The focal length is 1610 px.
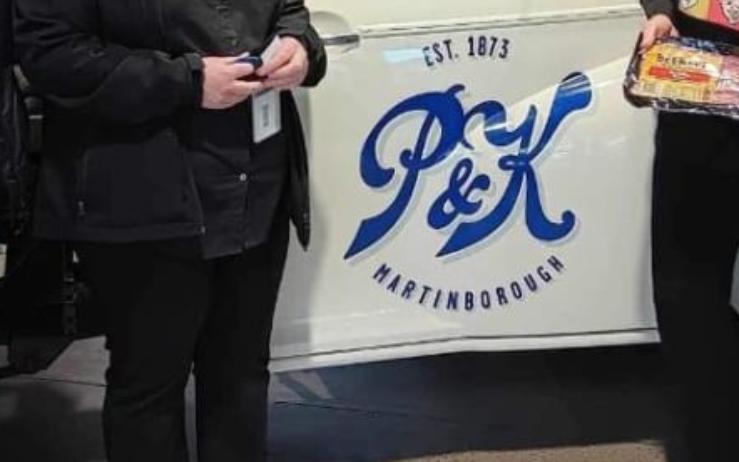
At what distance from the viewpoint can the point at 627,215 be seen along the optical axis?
12.4ft

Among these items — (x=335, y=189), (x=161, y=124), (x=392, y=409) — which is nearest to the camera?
(x=161, y=124)

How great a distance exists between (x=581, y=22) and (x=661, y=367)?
139 cm

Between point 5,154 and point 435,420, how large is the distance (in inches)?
68.5

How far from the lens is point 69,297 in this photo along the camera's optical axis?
3749 mm

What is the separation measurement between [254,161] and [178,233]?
223 mm

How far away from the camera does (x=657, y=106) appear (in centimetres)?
324

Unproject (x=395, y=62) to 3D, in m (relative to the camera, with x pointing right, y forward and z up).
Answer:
(0.06, 3.64, 0.38)

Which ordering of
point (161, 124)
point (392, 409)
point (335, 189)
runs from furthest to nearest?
point (392, 409) > point (335, 189) > point (161, 124)

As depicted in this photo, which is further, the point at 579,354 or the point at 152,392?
the point at 579,354

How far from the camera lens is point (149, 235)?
10.1 ft

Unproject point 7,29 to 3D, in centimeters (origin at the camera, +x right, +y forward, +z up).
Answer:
(-69, 310, 39)

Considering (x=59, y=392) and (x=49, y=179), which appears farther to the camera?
(x=59, y=392)

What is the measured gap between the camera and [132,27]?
3027 millimetres

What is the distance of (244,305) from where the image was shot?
3.31 m

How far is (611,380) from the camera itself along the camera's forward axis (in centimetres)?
467

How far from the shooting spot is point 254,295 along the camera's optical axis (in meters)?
3.31

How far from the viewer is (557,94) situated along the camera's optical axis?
373 cm

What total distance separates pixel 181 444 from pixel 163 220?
0.55m

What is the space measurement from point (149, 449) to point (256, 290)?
379 millimetres

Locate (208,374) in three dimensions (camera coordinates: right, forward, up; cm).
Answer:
(-33, 338, -29)

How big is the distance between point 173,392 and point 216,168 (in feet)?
1.56

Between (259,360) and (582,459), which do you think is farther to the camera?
(582,459)
